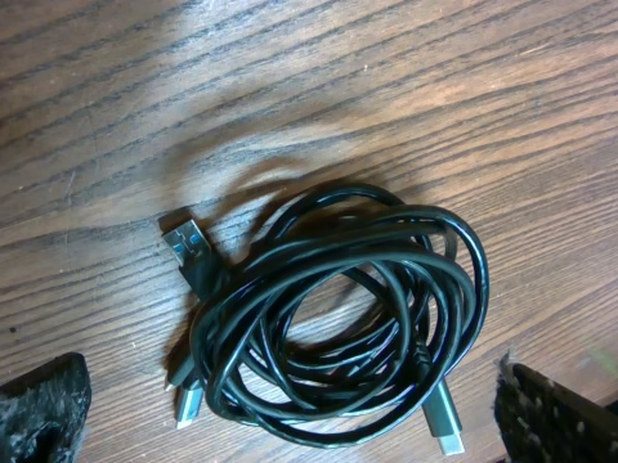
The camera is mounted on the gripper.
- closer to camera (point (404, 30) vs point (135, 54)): Point (135, 54).
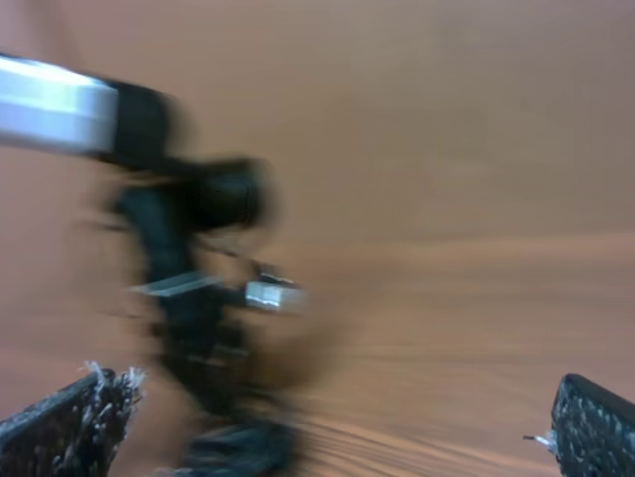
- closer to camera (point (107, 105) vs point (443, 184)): Point (107, 105).
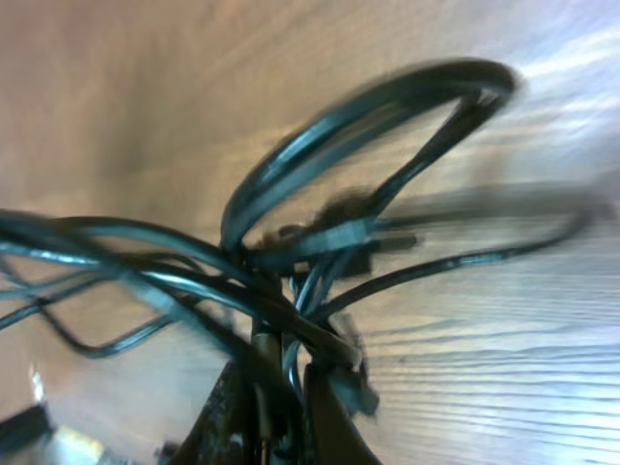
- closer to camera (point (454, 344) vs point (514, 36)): Point (514, 36).
